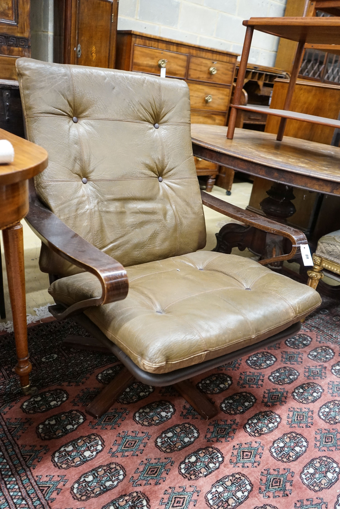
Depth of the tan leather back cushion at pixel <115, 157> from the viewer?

1.63 m

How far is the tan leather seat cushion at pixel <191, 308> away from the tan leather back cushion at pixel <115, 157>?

0.52 m

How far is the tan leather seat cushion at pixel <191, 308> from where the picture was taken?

1.39 m

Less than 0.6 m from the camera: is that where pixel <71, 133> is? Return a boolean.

false

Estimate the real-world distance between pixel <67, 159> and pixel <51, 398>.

0.65 m

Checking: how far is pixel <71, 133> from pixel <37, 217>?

0.28 m

